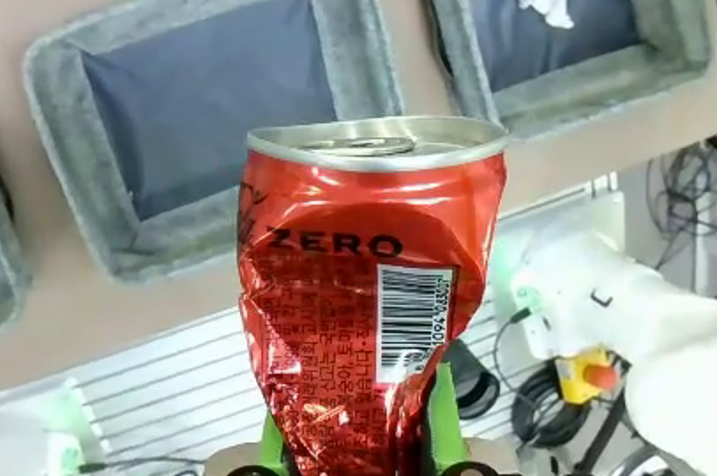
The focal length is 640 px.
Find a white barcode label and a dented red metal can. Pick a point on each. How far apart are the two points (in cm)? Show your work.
White barcode label: at (403, 319), depth ≈ 11.4 cm
Dented red metal can: at (362, 394), depth ≈ 11.7 cm
Difference across the image ≈ 1.6 cm
Depth difference = 11.7 − 11.4 = 0.3 cm
Distance = √(difference across the image² + depth difference²) = √(1.6² + 0.3²) = 1.6 cm
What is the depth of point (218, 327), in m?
0.804
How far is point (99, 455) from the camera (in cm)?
80.5
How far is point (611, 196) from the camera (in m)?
0.888
